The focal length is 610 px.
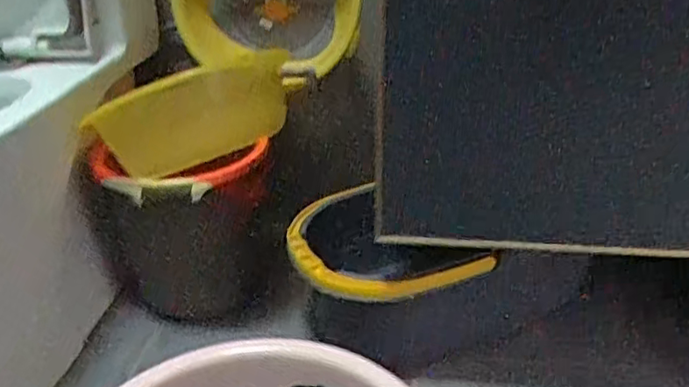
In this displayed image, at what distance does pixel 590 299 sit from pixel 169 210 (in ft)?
1.835

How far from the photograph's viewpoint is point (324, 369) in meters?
0.663

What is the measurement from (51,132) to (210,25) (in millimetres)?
272

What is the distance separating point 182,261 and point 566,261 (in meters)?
0.516

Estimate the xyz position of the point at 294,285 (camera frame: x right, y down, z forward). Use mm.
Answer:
(-74, 136, 894)

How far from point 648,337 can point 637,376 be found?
0.069 m

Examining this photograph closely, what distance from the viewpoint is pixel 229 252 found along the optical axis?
86.0 cm

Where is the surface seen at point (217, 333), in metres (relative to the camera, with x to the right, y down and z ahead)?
(-0.194, 0.214, 0.929)

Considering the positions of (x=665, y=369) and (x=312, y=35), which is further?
(x=312, y=35)

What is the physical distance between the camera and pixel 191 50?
3.090 ft

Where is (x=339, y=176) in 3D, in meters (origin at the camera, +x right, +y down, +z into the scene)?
(-0.008, -0.030, 1.053)

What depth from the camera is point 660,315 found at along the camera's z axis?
726mm

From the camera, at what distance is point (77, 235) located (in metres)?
0.850

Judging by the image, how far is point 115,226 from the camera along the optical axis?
0.847 meters

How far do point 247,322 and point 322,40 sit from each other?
44.8cm

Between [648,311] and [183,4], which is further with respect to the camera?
[183,4]

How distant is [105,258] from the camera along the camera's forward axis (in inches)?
33.90

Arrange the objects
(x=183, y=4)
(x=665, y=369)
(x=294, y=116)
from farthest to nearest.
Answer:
(x=294, y=116) > (x=183, y=4) > (x=665, y=369)

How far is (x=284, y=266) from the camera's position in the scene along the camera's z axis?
87.7cm

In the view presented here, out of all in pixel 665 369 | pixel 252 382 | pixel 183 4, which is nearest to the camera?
pixel 252 382

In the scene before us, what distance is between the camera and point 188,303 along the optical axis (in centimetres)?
89.9

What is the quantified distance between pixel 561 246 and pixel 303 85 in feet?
1.462

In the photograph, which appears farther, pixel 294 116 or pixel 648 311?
pixel 294 116
